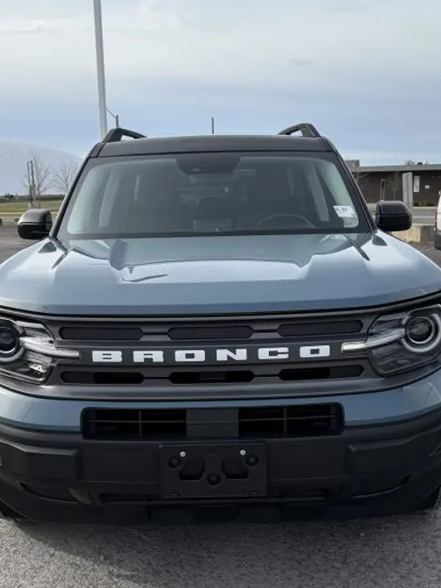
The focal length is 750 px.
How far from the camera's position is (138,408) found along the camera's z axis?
253 cm

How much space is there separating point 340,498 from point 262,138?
2.63 metres

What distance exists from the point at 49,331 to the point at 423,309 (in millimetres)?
1360

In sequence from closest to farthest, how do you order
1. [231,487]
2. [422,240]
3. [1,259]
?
[231,487]
[1,259]
[422,240]

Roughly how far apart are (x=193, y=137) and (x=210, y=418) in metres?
2.63

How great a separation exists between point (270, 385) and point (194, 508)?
0.52 meters

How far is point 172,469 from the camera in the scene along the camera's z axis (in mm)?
2489

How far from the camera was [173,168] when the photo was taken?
437 cm

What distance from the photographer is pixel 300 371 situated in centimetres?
259

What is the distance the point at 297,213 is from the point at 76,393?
194 cm

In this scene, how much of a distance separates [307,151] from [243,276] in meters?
1.96

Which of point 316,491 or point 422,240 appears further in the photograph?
point 422,240

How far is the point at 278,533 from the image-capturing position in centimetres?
330

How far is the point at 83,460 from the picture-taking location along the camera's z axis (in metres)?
2.52

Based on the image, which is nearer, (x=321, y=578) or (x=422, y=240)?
(x=321, y=578)

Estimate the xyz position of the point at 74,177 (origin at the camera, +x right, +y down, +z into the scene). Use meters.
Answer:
(-0.86, -0.69, 4.45)

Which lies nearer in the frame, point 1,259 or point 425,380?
point 425,380

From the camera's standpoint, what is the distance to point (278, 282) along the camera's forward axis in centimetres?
269

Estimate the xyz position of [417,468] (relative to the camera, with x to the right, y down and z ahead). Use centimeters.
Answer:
(69, 61, 261)

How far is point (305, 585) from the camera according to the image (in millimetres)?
2889

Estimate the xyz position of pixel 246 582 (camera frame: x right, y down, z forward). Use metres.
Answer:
(0.10, 1.14, 2.92)

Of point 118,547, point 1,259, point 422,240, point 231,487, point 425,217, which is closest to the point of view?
point 231,487

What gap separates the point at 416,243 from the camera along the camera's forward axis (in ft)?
67.4
